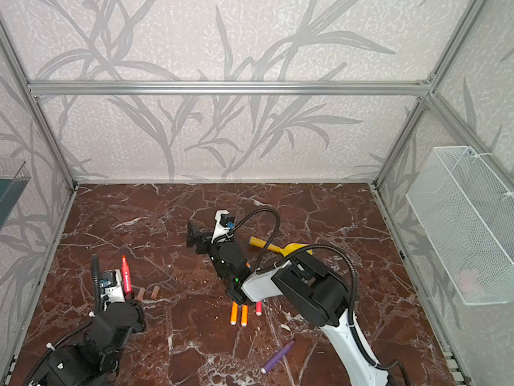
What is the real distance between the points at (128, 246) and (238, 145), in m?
0.519
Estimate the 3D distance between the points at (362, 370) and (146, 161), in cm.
93.3
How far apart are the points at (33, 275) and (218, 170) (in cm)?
72.7
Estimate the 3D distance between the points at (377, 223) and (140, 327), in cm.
87.8
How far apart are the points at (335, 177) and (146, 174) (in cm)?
74.7
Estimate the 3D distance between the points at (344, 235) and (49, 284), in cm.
94.8
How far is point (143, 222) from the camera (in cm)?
112.1
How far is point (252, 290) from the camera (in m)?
0.772
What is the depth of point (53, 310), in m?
0.918
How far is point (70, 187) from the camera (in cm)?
126.2
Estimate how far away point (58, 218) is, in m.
1.194
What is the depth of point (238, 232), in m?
1.096
